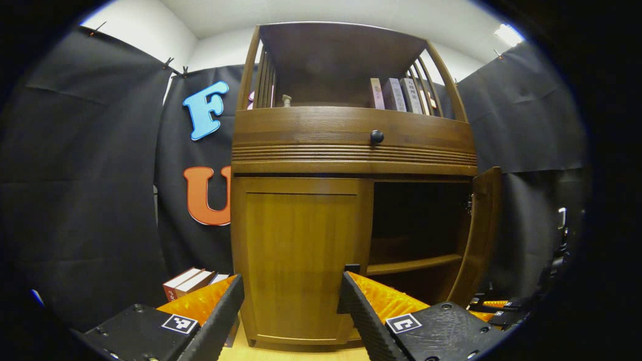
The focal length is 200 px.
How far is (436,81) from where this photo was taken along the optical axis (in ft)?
3.410

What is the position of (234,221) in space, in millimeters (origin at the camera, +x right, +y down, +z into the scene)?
(-162, 88, 337)

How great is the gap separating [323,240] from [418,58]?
0.778 meters

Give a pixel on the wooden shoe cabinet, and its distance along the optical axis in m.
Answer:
(354,150), 0.359 m

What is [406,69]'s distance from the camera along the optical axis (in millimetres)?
622

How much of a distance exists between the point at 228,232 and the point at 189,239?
8.30 inches

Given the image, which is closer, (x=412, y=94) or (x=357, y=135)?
(x=357, y=135)

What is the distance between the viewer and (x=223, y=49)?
1016mm

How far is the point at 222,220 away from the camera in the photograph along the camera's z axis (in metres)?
0.740

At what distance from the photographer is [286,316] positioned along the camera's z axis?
351 millimetres

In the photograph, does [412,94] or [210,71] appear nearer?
[412,94]

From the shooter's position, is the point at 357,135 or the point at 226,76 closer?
the point at 357,135

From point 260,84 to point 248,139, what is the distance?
0.288 metres

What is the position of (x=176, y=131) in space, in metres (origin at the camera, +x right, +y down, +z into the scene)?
(-0.671, -0.277, 0.727)

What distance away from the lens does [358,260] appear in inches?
14.20

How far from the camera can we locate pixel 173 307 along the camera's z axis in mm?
65

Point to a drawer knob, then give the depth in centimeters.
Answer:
(376,136), 34.9 centimeters

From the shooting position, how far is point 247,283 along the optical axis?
341 millimetres

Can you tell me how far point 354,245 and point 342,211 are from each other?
0.084m

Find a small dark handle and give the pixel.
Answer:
(352, 268)
